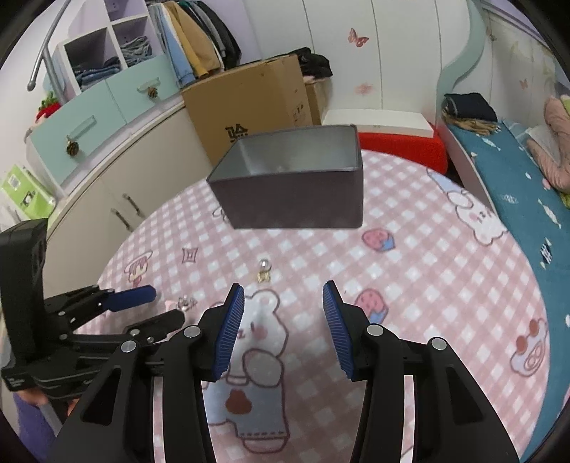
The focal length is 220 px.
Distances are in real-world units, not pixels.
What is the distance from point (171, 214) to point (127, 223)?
518mm

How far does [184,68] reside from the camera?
2.437 ft

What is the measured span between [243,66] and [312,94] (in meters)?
0.421

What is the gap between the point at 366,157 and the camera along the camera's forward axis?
10.95 inches

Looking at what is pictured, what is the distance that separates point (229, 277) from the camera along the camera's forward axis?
0.205 meters

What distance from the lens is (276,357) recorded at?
0.147 m

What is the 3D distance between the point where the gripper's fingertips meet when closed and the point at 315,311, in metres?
0.049

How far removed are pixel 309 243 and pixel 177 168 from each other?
2.814 ft

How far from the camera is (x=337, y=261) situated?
0.189 metres

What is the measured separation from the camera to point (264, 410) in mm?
121

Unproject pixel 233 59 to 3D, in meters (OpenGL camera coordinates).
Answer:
(-0.289, 1.083, -0.994)

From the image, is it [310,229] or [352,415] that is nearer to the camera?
[352,415]

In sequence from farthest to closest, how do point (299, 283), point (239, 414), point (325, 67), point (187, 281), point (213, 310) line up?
point (325, 67), point (187, 281), point (299, 283), point (239, 414), point (213, 310)

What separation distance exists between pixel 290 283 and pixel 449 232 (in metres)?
0.167

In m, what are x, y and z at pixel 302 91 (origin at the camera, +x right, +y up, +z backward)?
(0.096, 0.658, -0.838)

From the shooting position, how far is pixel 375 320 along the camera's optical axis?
146 millimetres

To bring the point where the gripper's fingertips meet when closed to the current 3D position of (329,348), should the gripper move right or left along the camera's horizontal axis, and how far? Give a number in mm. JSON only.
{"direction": "right", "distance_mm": 34}

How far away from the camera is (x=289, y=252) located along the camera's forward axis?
0.208 m

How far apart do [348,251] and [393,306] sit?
0.065 meters

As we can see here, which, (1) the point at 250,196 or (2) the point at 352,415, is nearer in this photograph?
(2) the point at 352,415

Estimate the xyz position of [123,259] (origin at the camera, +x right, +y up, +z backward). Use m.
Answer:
(-0.238, -0.034, -0.269)

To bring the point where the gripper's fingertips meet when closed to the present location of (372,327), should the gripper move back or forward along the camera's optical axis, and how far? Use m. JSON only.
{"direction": "back", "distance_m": 0.054}

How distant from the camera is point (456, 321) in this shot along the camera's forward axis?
122mm

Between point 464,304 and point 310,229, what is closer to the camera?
point 464,304

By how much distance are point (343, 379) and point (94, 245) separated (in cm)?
78.0

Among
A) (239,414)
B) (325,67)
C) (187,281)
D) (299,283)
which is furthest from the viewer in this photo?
(325,67)

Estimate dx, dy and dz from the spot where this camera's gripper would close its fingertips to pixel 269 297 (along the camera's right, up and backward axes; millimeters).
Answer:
(-11, -15, -53)
